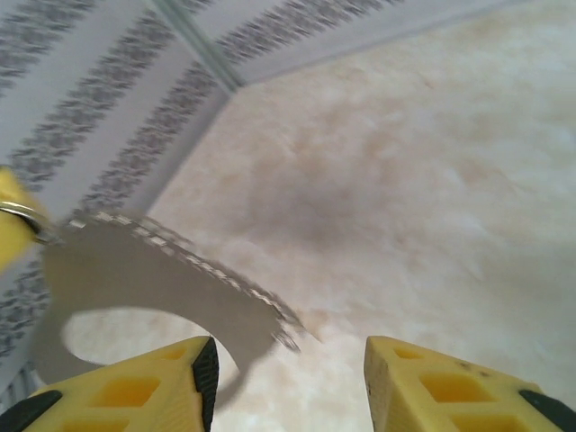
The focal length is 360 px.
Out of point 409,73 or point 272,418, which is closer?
point 272,418

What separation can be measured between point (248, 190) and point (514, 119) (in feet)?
1.12

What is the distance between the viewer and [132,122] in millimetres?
738

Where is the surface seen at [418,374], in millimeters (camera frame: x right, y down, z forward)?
(26, 31, 70)

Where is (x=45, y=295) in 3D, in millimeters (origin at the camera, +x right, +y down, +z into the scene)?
(-458, 143, 661)

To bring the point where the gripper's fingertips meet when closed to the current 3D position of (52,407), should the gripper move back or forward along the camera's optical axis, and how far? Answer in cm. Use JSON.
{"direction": "back", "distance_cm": 3.3}

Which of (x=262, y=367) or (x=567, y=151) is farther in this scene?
(x=262, y=367)

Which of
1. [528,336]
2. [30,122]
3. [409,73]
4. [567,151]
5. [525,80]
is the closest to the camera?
[528,336]

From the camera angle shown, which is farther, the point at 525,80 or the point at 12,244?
the point at 525,80

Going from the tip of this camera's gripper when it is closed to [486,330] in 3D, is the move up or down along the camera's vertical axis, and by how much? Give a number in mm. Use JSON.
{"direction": "down", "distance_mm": 38}

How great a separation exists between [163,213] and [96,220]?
1.773 feet

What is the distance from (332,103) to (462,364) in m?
0.50

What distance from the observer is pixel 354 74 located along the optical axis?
1.777ft

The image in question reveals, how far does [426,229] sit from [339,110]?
0.26 meters

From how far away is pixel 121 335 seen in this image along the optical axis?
0.51 m

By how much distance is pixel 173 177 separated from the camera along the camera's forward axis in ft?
2.61

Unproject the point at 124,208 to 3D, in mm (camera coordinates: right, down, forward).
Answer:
(-344, -24, 742)

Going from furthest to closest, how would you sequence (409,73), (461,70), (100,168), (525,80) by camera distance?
1. (100,168)
2. (409,73)
3. (461,70)
4. (525,80)

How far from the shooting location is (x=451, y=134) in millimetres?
351

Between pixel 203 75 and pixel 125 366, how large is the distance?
859 mm

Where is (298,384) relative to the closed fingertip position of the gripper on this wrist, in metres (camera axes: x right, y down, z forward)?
(0.008, 0.101, 0.199)

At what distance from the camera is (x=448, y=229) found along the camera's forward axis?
0.29 meters

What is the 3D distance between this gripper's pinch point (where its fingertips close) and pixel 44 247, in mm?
120

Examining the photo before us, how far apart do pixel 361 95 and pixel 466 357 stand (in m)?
0.37

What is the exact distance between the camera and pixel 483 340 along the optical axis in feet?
0.76

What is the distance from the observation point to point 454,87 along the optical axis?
0.39m

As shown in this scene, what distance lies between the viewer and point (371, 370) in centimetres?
8.6
